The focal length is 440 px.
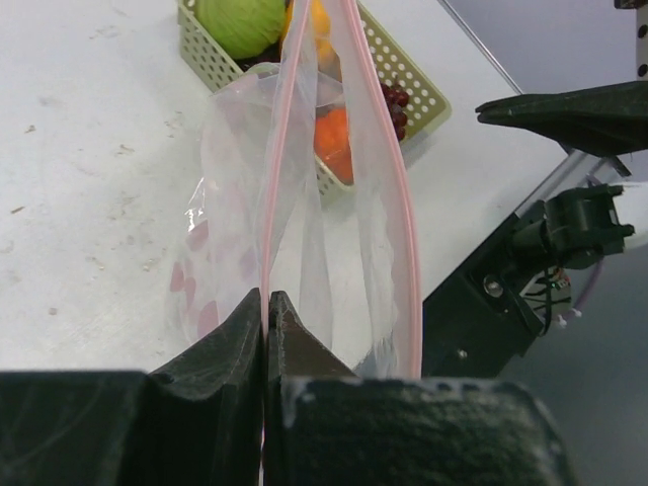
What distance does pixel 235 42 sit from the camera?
1.485 ft

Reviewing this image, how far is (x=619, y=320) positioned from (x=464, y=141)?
0.35 metres

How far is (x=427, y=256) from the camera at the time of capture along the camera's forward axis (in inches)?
22.80

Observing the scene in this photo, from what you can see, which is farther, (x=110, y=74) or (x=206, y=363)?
(x=110, y=74)

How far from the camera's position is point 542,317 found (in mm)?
619

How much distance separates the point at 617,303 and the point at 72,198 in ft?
2.49

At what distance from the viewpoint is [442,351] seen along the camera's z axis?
1.774 ft

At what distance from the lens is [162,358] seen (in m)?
0.42

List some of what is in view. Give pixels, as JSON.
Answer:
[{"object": "zipper", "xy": [275, 172]}]

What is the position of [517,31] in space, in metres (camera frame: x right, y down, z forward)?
(0.326, -0.357, 0.770)

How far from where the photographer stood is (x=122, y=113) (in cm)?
47.9

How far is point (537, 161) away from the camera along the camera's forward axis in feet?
2.35

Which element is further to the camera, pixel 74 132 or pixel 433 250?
pixel 433 250

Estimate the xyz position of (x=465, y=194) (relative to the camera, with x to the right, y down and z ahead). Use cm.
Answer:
(19.7, -6.8, 63.7)

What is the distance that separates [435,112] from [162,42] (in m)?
0.35

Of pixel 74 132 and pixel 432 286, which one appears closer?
pixel 74 132

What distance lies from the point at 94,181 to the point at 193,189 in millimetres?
104

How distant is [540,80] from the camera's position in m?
0.79
